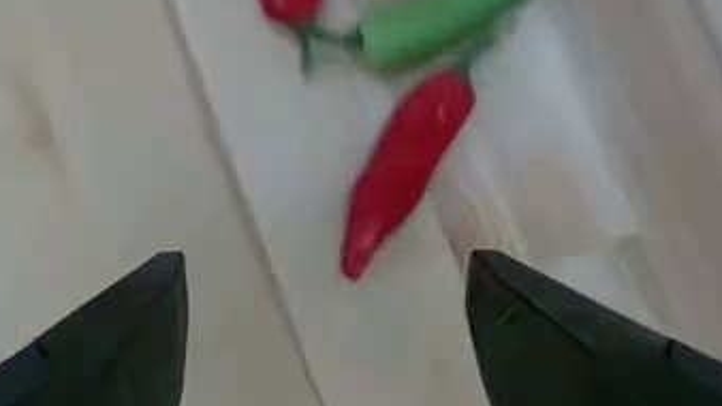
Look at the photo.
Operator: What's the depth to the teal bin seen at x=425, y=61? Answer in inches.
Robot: I can't tell, because I don't see any teal bin.
Operator: Under 10 inches from the camera, point x=11, y=328?
Robot: yep
Operator: What's the camera depth reading for point x=45, y=315? Answer in inches.
Robot: about 7.2 inches
